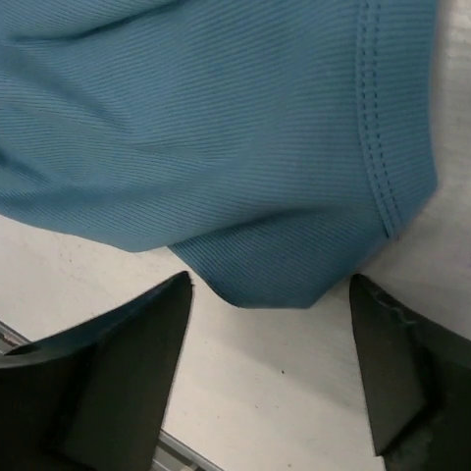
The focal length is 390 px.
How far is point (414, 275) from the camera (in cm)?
13.8
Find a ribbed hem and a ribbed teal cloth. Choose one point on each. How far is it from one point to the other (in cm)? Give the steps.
Ribbed hem: pixel (396, 28), depth ~ 10.4 cm
Ribbed teal cloth: pixel (248, 136), depth ~ 13.6 cm
Offset across the image ~ 4.8 cm
Depth offset = 13.6 - 10.4 = 3.2 cm
Total distance = sqrt(offset across the image**2 + depth offset**2) = sqrt(4.8**2 + 3.2**2) = 5.8 cm
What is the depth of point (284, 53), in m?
0.120
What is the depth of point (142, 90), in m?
0.152
